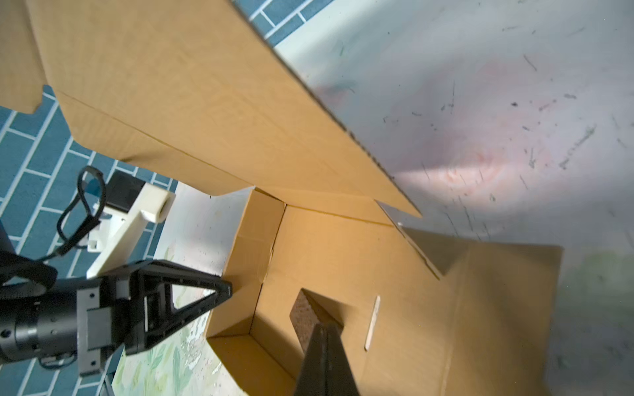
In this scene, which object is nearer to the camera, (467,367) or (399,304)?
(467,367)

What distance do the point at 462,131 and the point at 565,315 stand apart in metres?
0.126

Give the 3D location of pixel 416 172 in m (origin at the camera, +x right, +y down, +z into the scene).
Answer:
(0.080, -0.028, 0.191)

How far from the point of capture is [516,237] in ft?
0.454

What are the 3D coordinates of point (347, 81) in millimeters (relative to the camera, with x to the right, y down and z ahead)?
(32, -150, 283)

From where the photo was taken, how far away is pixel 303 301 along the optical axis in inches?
8.54

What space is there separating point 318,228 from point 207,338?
0.507 ft

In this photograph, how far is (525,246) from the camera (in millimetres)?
134

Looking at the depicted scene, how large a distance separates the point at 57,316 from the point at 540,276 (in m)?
0.316

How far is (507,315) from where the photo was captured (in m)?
0.131

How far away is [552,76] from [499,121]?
0.125 feet

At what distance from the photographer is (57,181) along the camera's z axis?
488mm

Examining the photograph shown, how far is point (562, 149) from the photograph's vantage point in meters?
0.137

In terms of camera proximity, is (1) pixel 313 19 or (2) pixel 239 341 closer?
(2) pixel 239 341

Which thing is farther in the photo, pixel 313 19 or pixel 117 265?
pixel 313 19

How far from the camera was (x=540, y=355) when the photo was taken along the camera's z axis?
0.388 ft

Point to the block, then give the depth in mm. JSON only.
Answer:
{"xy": [301, 309], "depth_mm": 214}

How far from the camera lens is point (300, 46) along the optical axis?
39.1 cm
